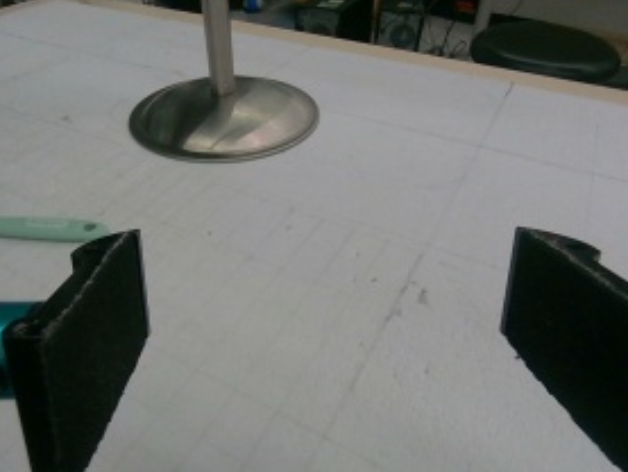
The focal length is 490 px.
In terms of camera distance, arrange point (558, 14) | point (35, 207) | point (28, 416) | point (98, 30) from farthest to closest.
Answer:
1. point (558, 14)
2. point (98, 30)
3. point (35, 207)
4. point (28, 416)

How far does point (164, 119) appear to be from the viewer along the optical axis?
1.190 feet

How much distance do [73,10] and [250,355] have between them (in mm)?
590

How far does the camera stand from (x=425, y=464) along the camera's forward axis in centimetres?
17.8

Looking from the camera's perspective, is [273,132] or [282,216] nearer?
[282,216]

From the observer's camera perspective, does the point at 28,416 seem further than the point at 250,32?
No

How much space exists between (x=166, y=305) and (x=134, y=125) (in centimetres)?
18.8

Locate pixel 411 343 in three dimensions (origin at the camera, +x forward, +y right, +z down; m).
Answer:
(0.220, 0.042, 0.047)

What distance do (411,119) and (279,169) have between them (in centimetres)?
12.7

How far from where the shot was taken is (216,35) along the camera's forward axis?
341 mm

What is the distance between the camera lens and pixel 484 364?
0.213m

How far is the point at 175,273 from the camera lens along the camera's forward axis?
0.807ft

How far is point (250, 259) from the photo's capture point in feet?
0.842

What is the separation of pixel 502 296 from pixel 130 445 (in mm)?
179

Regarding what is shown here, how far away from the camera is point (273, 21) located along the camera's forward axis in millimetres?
2810

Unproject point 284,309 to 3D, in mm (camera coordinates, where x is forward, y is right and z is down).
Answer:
(231, -14, 35)

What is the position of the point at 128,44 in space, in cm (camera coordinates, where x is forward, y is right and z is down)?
(51.0, -19.8, -20.4)

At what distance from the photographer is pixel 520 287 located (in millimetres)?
100

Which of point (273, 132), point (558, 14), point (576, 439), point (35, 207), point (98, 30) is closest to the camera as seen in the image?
point (576, 439)

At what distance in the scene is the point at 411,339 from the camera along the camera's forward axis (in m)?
0.222

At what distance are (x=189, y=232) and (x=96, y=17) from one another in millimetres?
455

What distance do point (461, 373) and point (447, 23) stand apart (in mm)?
2567

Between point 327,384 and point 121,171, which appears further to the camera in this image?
point 121,171
